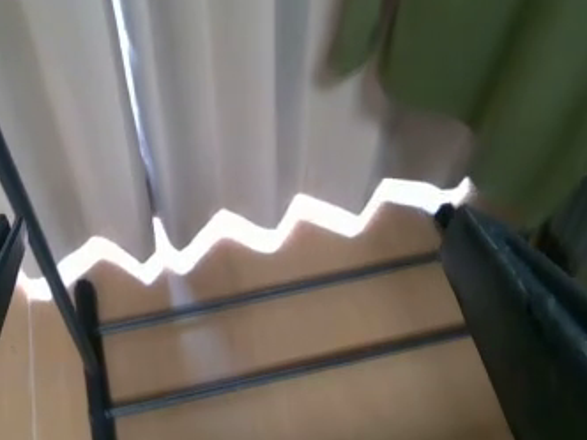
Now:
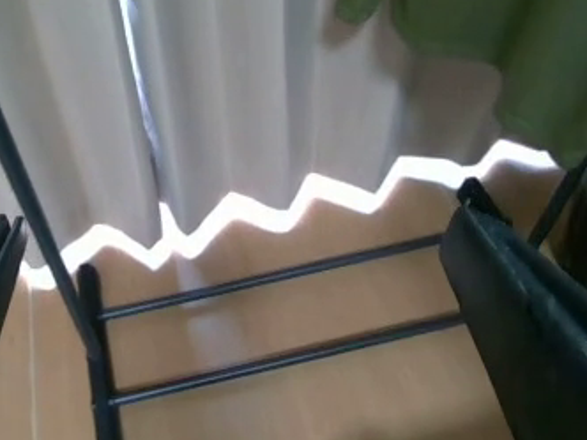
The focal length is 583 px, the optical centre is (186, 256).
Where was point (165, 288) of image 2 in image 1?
[157, 303]
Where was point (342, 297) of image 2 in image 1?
[325, 316]
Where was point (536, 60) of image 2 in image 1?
[505, 123]
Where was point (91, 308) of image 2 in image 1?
[87, 322]
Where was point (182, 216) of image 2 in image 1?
[175, 232]
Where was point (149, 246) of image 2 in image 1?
[142, 260]
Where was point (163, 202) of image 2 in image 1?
[156, 217]
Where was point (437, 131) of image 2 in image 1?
[418, 160]
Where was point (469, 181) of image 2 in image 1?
[445, 207]
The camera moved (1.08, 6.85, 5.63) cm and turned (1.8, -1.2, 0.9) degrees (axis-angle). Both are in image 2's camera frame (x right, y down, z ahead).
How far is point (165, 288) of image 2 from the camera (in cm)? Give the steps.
In image 1: (157, 303)
Lens distortion: small
With the camera's turn undone = (157, 303) rotated by (-1.8, 1.2, -0.9) degrees = (170, 322)
Shift in y = 322 - 288 = 34 px
Pixels from centre = 322 - 256 = 66 px
Depth = (focal length · move down - pixels from centre · move ahead) / shift = (583 · 6.85 - 66 · 5.63) / 34 = (3993.55 - 371.58) / 34 = 3621.97 / 34 = 106.5 cm
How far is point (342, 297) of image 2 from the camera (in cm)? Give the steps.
In image 1: (325, 316)
Lens distortion: small
With the camera's turn undone = (325, 316) rotated by (-1.8, 1.2, -0.9) degrees = (340, 333)
Shift in y = 333 - 297 = 36 px
Pixels from centre = 333 - 256 = 77 px
Depth = (focal length · move down - pixels from centre · move ahead) / shift = (583 · 6.85 - 77 · 5.63) / 36 = (3993.55 - 433.51) / 36 = 3560.04 / 36 = 98.9 cm
